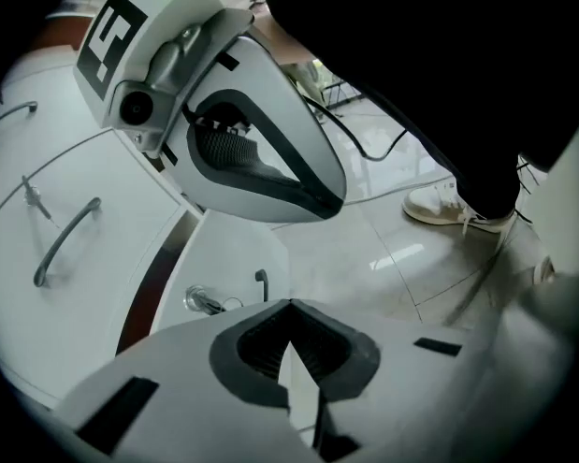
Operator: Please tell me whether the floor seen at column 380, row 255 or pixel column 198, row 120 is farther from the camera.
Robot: The floor seen at column 380, row 255.
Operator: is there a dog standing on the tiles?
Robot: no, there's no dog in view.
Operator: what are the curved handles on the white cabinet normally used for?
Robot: they're for pulling the cabinet doors or drawers open and shut.
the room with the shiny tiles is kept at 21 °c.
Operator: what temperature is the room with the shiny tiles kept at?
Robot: it's kept at 21 °c.
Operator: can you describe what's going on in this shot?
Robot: it's a wide, curved view with a pale gripper at the bottom and another similar one above it that has a small camera and a black-and-white marker. white cabinets with handles and locks are on the left, and someone in dark clothes and light shoes is on the right. the floor is covered in shiny pale tiles.
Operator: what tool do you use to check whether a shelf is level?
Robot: a spirit level
